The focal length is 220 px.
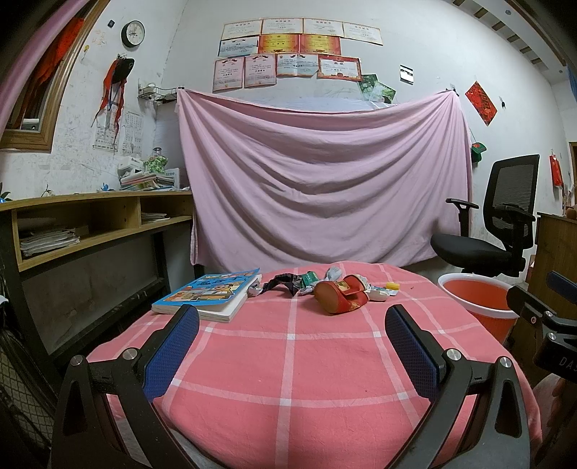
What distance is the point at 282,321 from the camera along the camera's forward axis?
292mm

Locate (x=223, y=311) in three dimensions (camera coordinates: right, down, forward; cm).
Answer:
(-9.4, 9.7, 29.4)

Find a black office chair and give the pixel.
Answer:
(494, 220)

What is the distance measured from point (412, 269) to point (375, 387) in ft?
4.394

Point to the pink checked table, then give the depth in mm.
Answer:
[296, 354], 228 mm

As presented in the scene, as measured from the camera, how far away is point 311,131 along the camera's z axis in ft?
3.641

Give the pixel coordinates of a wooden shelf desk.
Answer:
(94, 224)

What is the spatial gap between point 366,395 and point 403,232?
46.99 inches

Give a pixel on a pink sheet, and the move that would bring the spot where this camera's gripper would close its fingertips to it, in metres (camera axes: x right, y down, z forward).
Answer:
(321, 173), offset (0.175, -0.414, 1.025)

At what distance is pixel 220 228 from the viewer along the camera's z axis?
1.151 meters

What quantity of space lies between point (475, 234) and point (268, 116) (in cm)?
163.0

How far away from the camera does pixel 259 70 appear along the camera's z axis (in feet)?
3.528

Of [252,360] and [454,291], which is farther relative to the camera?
[454,291]

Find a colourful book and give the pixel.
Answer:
(209, 294)

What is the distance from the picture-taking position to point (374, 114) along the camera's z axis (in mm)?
1072

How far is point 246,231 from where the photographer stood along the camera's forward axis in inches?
46.49

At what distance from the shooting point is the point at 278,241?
3.890 ft

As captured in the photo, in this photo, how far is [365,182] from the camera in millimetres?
1167

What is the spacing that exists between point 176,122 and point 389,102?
53.97 inches

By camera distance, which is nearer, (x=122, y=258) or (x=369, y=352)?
(x=369, y=352)

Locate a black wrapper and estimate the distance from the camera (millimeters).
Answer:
[283, 281], 391 millimeters

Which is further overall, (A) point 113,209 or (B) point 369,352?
(A) point 113,209

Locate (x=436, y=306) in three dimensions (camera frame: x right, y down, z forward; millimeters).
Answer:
(252, 107, 308)
